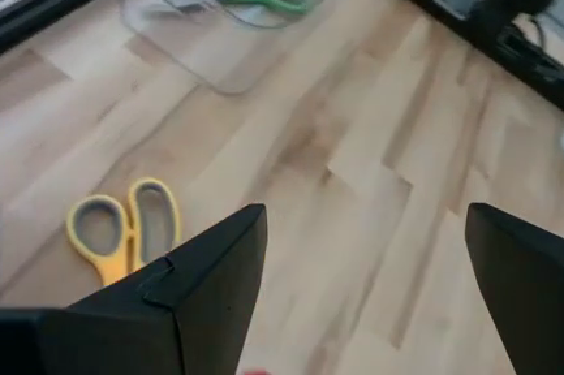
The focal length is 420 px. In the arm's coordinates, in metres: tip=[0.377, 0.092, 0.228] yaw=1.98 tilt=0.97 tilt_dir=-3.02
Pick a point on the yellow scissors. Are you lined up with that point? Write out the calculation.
Yellow scissors: at (153, 206)
Spot straight below the gripper: (217, 341)
Error right in the image ≈ -0.064 m
Error up in the image ≈ 0.092 m
Image right, in the arm's axes = (cos(yaw), sin(yaw)) = (cos(1.98), sin(1.98)) = (-0.398, 0.917)
Image up, in the arm's axes = (-sin(yaw), cos(yaw)) = (-0.917, -0.398)
Move = error right · image right + error up · image up = -0.064 · (-0.398, 0.917) + 0.092 · (-0.917, -0.398) = (-0.059, -0.095) m
Target = tip + move = (0.377, 0.092) + (-0.059, -0.095) = (0.318, -0.003) m
Distance to move = √((-0.059)² + (-0.095)²) = 0.112 m
Lined up (within 0.02 m)? 0.112 ≥ 0.02, so no
